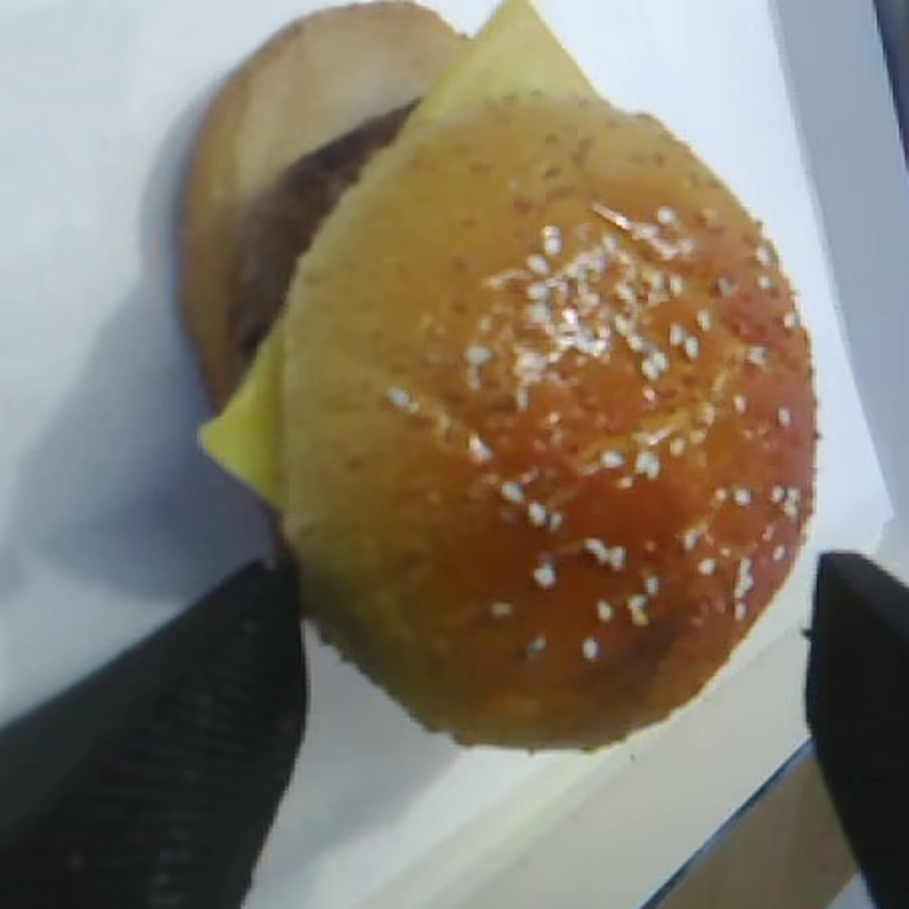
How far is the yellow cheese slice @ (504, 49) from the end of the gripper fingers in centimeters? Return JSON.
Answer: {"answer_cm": 9.2}
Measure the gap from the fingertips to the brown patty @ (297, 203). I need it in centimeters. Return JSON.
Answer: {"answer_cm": 6.9}
